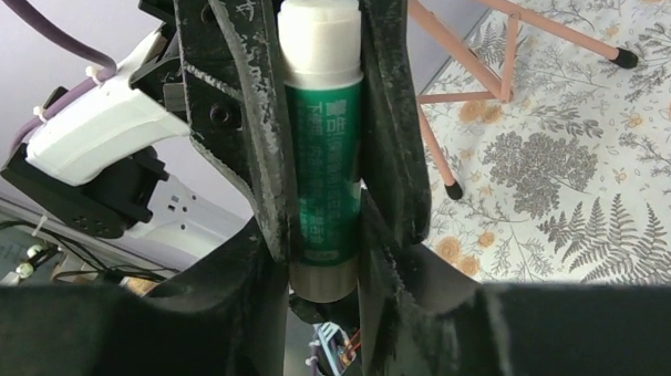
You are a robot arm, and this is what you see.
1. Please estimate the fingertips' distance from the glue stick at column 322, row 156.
Something like 4.9 cm.
